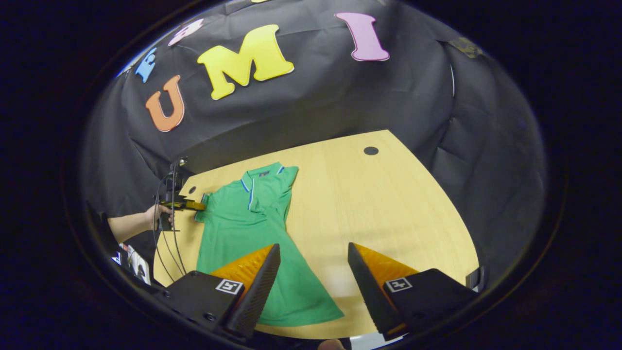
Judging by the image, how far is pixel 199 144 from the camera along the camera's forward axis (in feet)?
1.97

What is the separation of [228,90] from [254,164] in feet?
1.26

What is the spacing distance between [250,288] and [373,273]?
8.1 centimetres

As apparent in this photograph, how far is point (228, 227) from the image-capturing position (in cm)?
39.4

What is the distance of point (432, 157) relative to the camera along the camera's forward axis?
681 mm

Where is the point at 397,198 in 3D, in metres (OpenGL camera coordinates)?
(0.215, -0.056, -0.347)

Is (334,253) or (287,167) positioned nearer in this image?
(334,253)

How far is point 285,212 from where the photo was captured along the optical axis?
39.9 centimetres

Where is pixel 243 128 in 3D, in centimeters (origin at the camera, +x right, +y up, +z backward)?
(-28.8, 24.3, -58.0)

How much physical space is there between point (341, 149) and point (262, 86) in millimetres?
410

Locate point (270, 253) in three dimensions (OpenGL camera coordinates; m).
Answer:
(-0.036, -0.075, -0.119)

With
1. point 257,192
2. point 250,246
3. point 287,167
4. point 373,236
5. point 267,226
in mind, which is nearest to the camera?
point 373,236

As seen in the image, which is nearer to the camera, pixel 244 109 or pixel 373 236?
pixel 373 236

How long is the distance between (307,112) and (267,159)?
28.1 cm

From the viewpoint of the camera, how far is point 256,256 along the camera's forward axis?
0.11 metres

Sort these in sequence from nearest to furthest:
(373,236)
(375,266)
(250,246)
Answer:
1. (375,266)
2. (373,236)
3. (250,246)

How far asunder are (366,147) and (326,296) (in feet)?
1.78

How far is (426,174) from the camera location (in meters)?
0.37

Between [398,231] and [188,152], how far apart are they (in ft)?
3.11

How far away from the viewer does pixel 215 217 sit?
17.22 inches

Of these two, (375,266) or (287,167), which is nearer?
(375,266)

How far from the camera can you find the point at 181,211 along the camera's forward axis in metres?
0.51

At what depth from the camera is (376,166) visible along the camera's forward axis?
459 mm
